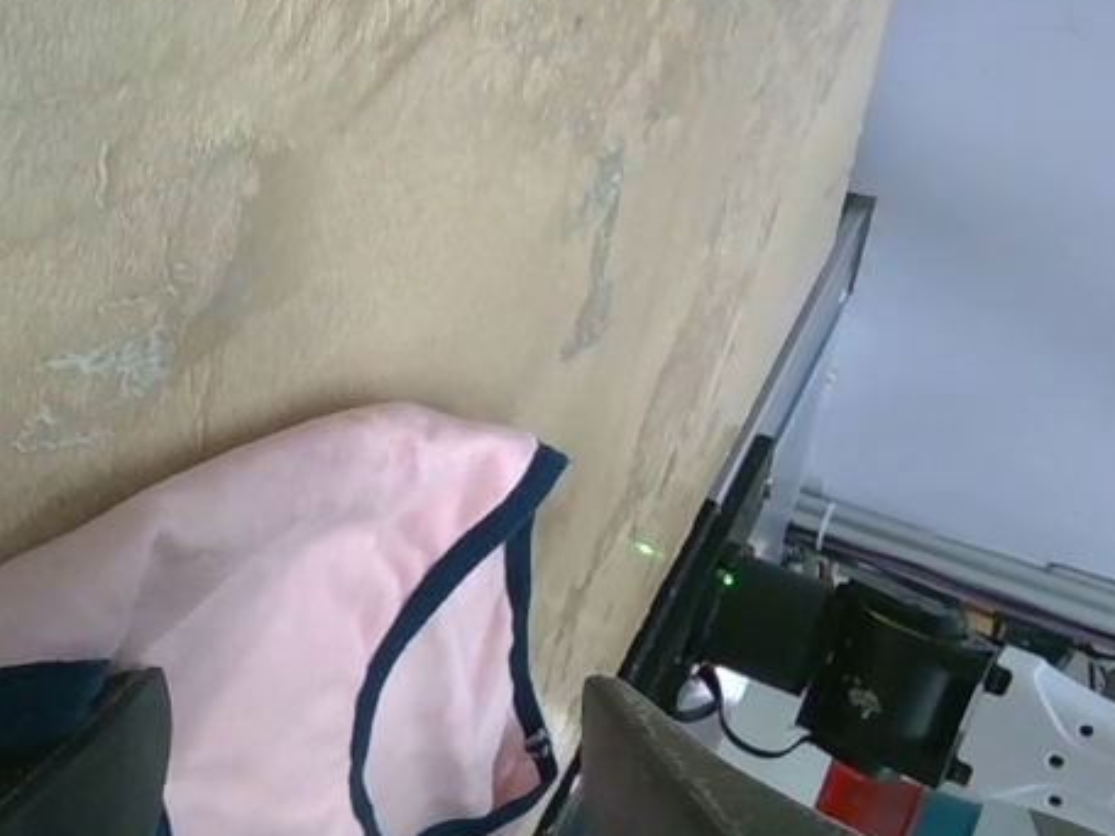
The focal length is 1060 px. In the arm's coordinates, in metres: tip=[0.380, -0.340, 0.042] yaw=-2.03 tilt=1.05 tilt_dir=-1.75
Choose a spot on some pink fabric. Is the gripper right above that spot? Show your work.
Pink fabric: at (238, 578)
Going straight down, the gripper lands at: (218, 624)
Gap right in the image ~ 0.005 m
Gap up in the image ~ 0.006 m
Image right, in the arm's axes = (cos(yaw), sin(yaw)) = (cos(-2.03), sin(-2.03)) = (-0.443, -0.896)
Image up, in the arm's axes = (-sin(yaw), cos(yaw)) = (0.896, -0.443)
Move = gap right * image right + gap up * image up = 0.005 * (-0.443, -0.896) + 0.006 * (0.896, -0.443) = (0.003, -0.007) m
Goal = tip + move = (0.380, -0.340) + (0.003, -0.007) = (0.383, -0.347) m
Length of the move = sqrt(0.003**2 + (-0.007)**2) = 0.008 m
Lined up (within 0.02 m)? 0.008 < 0.02, so yes
